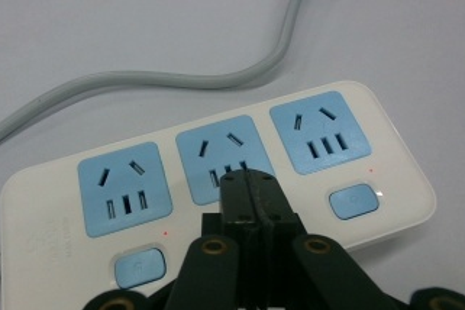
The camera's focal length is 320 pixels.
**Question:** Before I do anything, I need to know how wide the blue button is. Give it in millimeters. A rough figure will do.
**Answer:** 11mm

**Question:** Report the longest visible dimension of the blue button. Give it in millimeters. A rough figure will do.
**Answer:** 19mm

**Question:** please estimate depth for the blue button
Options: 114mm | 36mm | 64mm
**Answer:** 114mm

